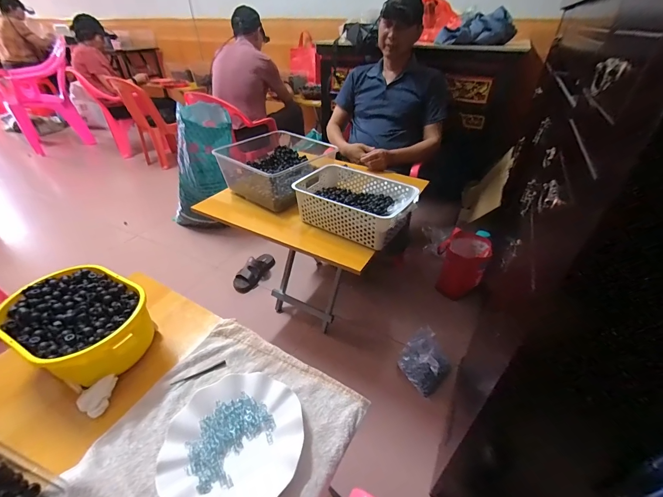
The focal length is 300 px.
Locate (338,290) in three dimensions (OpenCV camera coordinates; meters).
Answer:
(0.029, 0.170, 1.220)

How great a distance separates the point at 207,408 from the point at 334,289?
0.79 metres

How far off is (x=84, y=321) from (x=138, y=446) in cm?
21.2

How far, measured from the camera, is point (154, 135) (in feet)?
7.75

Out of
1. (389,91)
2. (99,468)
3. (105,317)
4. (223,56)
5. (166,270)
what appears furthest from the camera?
(223,56)

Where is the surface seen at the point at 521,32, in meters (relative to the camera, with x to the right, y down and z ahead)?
(1.112, -1.262, 1.768)

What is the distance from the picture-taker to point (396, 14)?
44.97 inches

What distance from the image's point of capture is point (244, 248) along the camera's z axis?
1599 millimetres

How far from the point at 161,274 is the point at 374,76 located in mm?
1367

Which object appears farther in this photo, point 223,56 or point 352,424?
point 223,56

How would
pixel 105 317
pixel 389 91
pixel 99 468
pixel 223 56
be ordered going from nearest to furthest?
1. pixel 99 468
2. pixel 105 317
3. pixel 389 91
4. pixel 223 56

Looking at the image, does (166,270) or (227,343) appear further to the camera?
(166,270)

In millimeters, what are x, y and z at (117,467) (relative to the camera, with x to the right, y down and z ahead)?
(-282, 289, 399)

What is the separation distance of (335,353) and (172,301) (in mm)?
735

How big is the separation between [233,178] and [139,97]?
186.3 centimetres

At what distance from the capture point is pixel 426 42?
5.036ft

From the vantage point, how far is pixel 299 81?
2.56m

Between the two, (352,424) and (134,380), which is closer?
(352,424)

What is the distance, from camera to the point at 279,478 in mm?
384

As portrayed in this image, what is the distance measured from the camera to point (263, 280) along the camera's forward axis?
143.6 cm

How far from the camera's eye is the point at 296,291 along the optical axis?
125.7cm

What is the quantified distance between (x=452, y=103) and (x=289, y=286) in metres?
1.16

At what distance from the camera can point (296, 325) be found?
3.901ft
